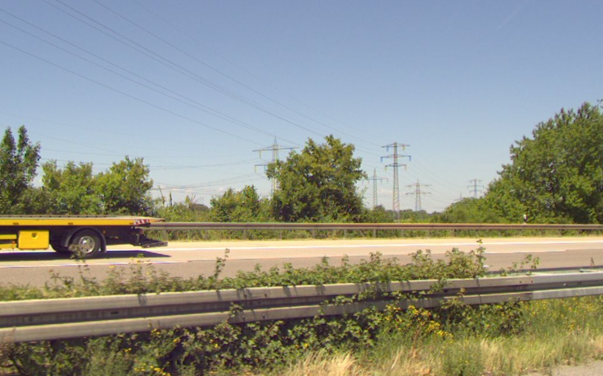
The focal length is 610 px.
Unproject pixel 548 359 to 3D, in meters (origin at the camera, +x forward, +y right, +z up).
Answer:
(6.66, 2.46, -1.68)

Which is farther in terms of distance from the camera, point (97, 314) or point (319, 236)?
point (319, 236)

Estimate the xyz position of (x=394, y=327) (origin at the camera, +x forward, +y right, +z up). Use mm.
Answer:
(6472, 917, -1380)

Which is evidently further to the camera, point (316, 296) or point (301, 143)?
point (301, 143)

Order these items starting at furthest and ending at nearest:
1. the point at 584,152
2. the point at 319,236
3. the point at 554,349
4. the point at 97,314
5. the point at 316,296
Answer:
the point at 584,152 > the point at 319,236 > the point at 554,349 > the point at 316,296 > the point at 97,314

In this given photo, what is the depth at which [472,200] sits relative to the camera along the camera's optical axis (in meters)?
49.7

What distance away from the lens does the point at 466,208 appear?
44.2m

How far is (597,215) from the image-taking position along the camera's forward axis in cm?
5113

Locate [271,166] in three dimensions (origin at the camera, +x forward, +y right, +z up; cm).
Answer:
(3511, -181, 117)

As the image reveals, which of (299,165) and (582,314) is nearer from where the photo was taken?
(582,314)

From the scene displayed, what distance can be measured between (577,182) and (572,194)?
88 cm

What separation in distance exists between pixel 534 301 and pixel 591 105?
50244 mm

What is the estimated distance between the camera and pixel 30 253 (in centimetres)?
1560

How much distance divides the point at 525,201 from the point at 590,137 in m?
6.84

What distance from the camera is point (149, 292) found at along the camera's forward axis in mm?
4909

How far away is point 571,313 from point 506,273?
1.34 meters

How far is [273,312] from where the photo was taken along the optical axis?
574 cm

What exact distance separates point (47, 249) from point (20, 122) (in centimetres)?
1105

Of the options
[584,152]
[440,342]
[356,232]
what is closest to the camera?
[440,342]

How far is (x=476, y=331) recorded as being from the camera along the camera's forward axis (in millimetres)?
7227

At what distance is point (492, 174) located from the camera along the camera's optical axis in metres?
51.0

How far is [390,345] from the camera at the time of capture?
6.19 metres

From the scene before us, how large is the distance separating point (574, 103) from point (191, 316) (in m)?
50.5
